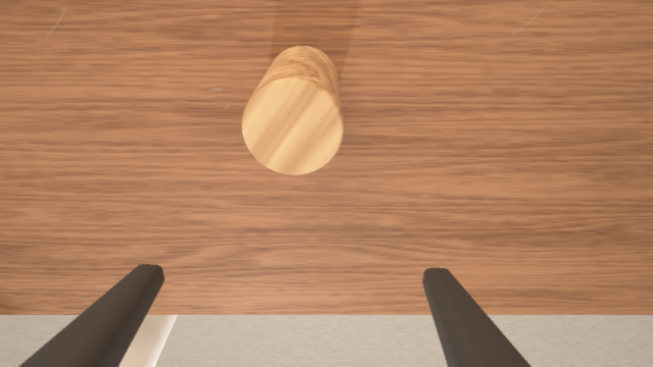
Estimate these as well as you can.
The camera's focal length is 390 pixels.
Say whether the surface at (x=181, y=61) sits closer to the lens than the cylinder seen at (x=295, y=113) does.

No.

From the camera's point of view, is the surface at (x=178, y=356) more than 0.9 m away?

Yes.

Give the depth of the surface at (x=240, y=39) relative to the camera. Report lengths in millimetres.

Approx. 237 mm.

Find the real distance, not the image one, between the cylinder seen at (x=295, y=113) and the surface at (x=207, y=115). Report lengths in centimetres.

Approx. 11.4 cm.

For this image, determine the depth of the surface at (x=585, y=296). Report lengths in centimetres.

Approx. 33.7 cm.

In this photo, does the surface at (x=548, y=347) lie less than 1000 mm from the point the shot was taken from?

No.

